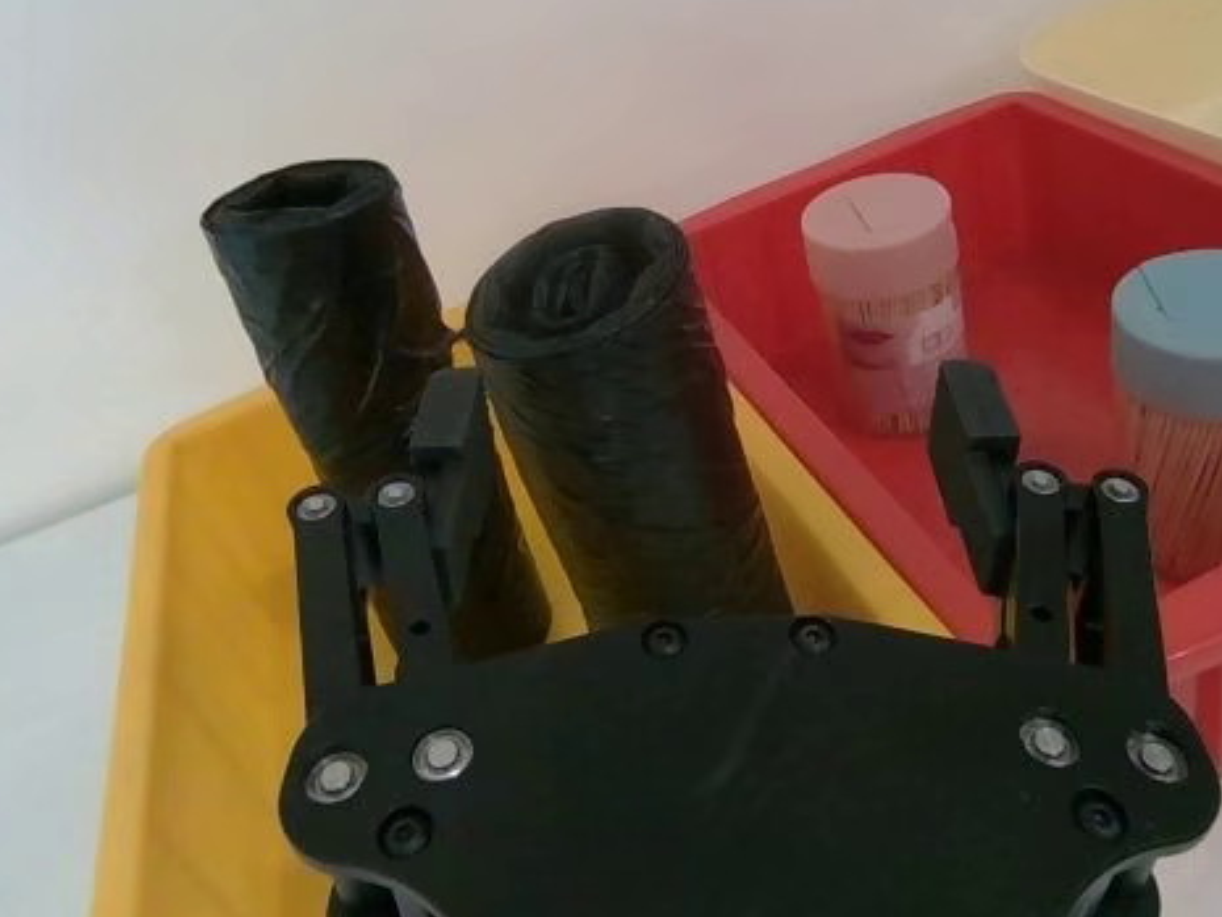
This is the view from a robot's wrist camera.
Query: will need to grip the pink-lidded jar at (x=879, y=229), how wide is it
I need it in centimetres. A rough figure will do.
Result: 5 centimetres
